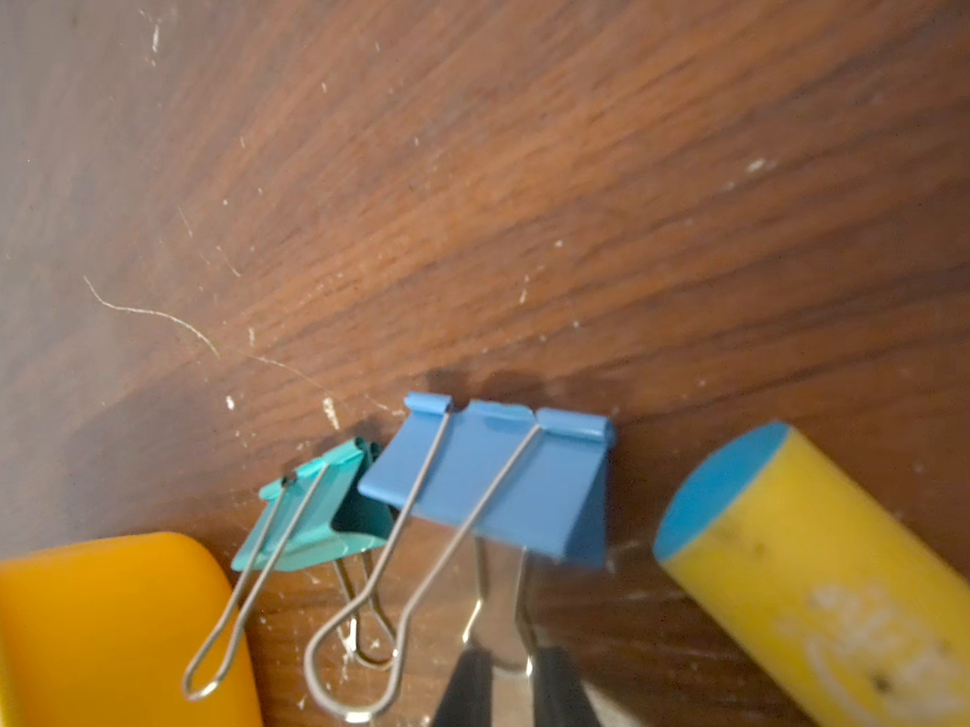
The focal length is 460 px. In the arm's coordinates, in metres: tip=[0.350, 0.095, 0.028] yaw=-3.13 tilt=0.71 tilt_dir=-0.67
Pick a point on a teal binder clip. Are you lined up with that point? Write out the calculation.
Teal binder clip: pixel (320, 523)
Where the gripper would land if it went straight down: (520, 651)
Error right in the picture ≈ -0.045 m
Error up in the picture ≈ 0.025 m
Picture right, in the arm's axes = (cos(yaw), sin(yaw)) = (cos(-3.13), sin(-3.13)) = (-1.000, -0.012)
Picture up, in the arm's axes = (-sin(yaw), cos(yaw)) = (0.012, -1.000)
Move = error right × picture right + error up × picture up = -0.045 × (-1.000, -0.012) + 0.025 × (0.012, -1.000) = (0.045, -0.024) m
New position = tip + move = (0.350, 0.095) + (0.045, -0.024) = (0.395, 0.071) m
Distance to move = √(0.045² + (-0.024)²) = 0.051 m
Lined up (within 0.02 m)? 0.051 ≥ 0.02, so no
